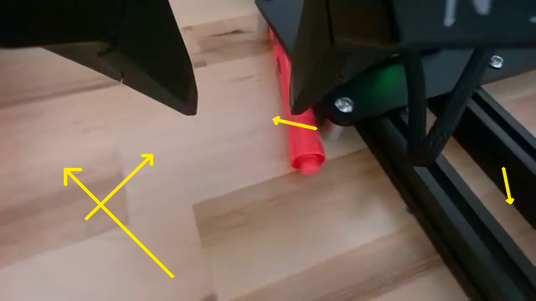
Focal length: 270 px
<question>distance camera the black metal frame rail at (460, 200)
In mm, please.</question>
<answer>122</answer>
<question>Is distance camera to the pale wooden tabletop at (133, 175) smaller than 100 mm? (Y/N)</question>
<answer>N</answer>
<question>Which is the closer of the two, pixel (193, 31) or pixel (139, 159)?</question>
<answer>pixel (139, 159)</answer>
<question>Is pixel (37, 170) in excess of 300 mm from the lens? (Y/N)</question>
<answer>N</answer>
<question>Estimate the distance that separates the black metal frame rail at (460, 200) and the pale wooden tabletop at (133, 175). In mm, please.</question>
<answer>158</answer>
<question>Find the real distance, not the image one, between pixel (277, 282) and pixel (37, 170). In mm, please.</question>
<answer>133</answer>
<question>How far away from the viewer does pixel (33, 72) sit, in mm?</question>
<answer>172</answer>
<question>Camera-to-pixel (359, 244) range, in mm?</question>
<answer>126</answer>
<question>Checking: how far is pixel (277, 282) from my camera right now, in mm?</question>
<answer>116</answer>
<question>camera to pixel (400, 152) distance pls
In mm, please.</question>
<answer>135</answer>
